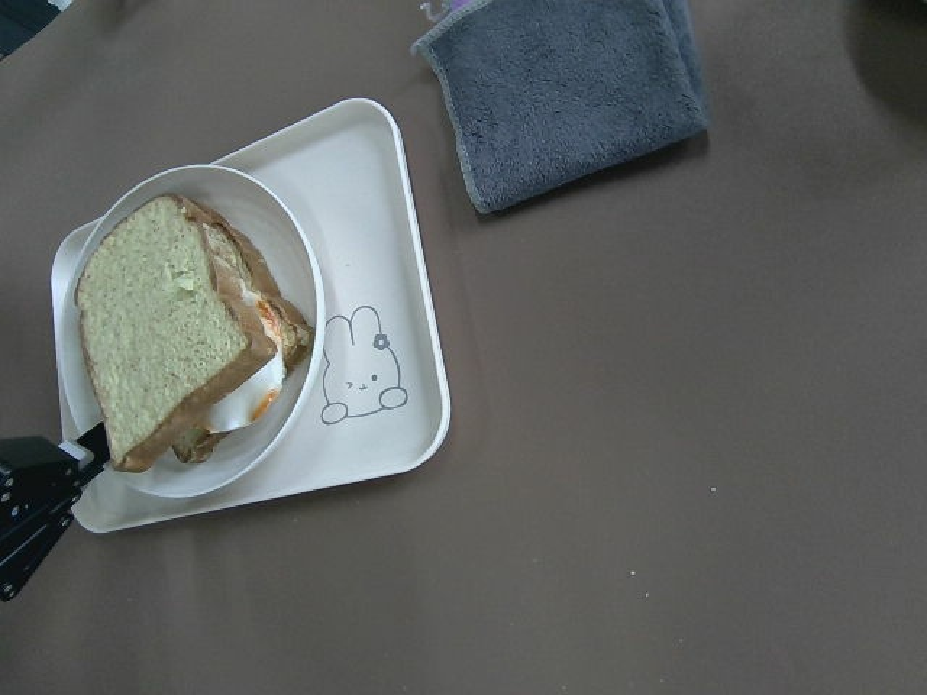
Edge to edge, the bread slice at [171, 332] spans 13 cm.
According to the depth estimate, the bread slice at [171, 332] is 38 cm from the camera.
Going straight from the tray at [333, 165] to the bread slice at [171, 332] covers 14 cm.
